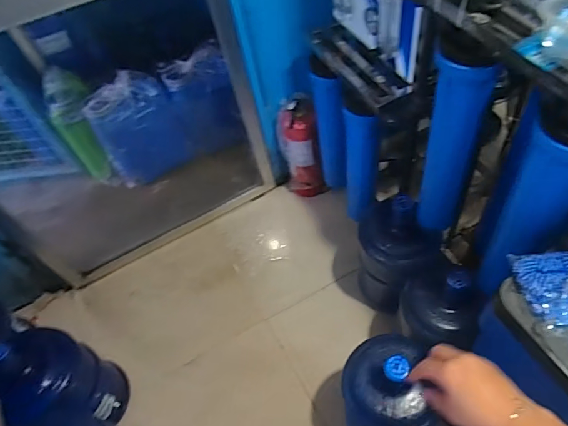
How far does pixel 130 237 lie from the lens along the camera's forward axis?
1.861 meters

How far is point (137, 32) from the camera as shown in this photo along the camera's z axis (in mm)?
2061

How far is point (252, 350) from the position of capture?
1.493 meters

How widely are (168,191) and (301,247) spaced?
2.463 ft

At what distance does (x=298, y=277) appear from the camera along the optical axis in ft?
5.385

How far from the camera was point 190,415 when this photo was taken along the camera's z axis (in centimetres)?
140.0

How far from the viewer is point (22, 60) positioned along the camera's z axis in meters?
2.014

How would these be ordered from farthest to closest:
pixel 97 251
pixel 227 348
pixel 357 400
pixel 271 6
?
pixel 97 251
pixel 227 348
pixel 271 6
pixel 357 400

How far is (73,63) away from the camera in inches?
82.96

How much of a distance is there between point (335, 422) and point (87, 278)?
3.667 ft

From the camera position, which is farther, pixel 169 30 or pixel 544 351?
pixel 169 30

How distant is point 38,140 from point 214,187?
83.0 centimetres

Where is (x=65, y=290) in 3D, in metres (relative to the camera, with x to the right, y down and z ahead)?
(-0.854, 0.314, 1.761)

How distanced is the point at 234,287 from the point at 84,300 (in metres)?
0.588

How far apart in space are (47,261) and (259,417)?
994 mm

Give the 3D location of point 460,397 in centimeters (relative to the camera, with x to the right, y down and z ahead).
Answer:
(18.3, 19.1, 40.4)

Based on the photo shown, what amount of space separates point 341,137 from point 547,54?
2.537 ft

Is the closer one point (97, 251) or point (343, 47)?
point (343, 47)

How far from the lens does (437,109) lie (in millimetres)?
853

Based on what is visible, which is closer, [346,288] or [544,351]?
[544,351]

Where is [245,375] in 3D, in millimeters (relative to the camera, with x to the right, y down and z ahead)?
(-130, 572, 1459)

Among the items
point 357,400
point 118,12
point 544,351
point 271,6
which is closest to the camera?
point 544,351

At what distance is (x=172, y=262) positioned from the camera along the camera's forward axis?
1717 millimetres
